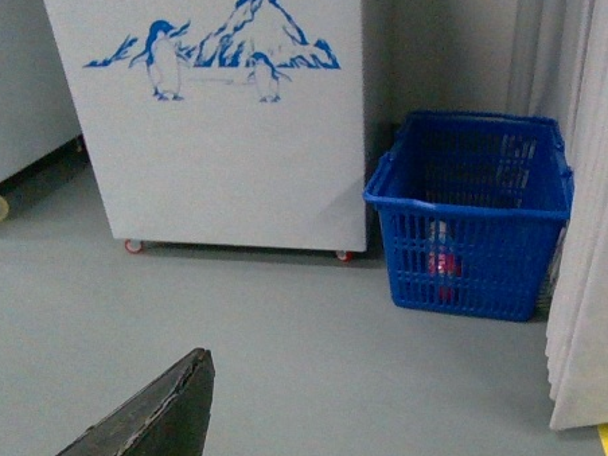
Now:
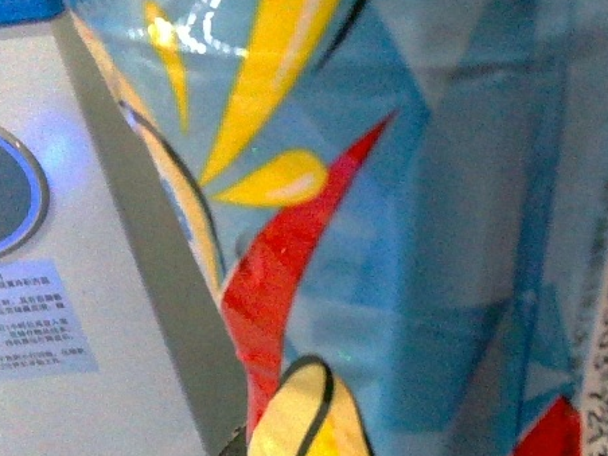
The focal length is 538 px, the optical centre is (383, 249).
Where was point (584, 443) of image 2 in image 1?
moved
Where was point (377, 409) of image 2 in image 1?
out of view
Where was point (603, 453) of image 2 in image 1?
moved
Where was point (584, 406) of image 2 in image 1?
moved
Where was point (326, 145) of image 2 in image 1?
out of view
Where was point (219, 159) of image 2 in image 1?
out of view
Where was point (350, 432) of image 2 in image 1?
out of view
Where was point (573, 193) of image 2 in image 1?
out of view
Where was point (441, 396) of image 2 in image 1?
out of view
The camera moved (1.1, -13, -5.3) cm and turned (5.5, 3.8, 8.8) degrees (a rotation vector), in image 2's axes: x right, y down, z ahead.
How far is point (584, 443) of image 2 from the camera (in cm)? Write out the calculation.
Match in image 1: it moved, so can't triangulate
Estimated depth ≈ 6.9 cm
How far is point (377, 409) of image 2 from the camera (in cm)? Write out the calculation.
Match in image 1: out of view, so can't triangulate
Estimated depth ≈ 6.0 cm
